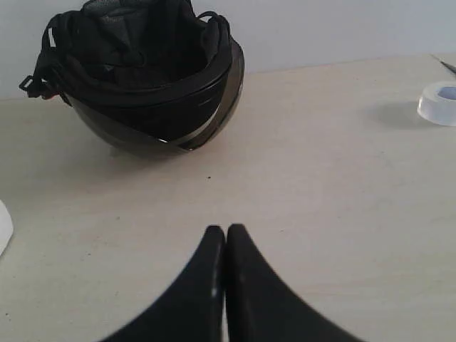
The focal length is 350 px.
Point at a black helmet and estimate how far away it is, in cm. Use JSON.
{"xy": [142, 78], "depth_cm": 54.5}
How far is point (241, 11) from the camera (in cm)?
60.7
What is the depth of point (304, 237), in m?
0.340
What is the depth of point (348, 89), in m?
0.586
